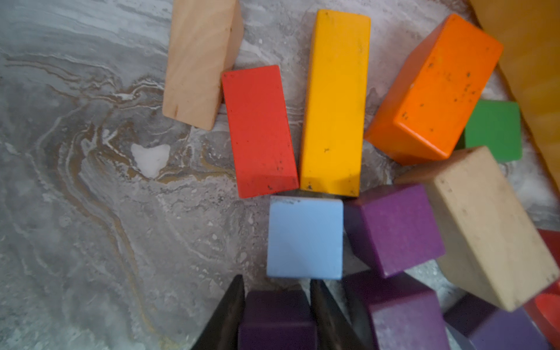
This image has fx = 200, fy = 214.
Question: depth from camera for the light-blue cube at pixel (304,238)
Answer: 7.9 centimeters

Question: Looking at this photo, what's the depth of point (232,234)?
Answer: 10.6 centimeters

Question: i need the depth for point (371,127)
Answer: 10.6 centimeters

